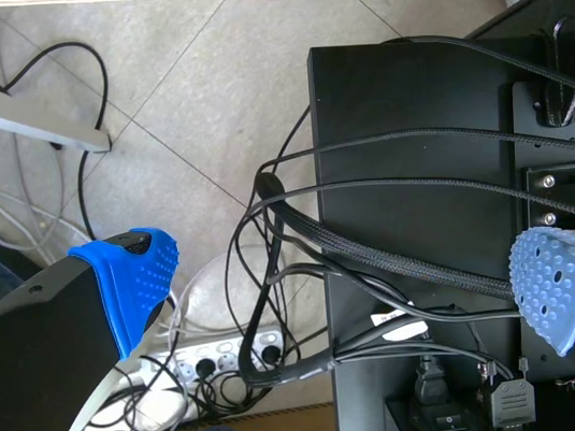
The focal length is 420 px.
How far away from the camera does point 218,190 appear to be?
0.840 meters

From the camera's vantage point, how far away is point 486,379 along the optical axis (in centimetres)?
30.9

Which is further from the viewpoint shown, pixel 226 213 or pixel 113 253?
pixel 226 213

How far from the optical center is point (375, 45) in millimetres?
332

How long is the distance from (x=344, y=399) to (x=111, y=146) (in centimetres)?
67.2

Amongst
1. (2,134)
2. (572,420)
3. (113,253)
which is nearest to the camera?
(113,253)

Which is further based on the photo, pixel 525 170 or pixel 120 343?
pixel 525 170

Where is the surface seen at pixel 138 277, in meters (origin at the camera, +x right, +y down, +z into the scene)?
(-0.034, 0.014, 0.098)

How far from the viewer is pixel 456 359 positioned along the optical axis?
34.4 cm

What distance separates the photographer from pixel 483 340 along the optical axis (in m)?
0.354

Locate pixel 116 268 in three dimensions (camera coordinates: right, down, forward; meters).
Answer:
(-0.035, 0.011, 0.089)

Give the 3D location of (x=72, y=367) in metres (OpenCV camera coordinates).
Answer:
(-0.040, 0.029, 0.080)

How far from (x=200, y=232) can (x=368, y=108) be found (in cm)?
57.2

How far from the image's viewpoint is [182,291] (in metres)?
0.849

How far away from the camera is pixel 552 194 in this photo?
1.080 feet

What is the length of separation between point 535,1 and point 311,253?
0.285 metres

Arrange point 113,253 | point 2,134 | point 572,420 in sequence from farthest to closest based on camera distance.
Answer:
1. point 2,134
2. point 572,420
3. point 113,253

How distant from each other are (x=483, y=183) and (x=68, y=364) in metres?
0.226

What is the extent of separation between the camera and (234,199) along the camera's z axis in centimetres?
84.2

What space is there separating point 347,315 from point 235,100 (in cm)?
58.7

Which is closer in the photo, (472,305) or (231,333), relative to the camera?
(472,305)

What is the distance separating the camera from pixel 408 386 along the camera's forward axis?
1.168ft

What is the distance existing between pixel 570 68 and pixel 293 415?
756 millimetres
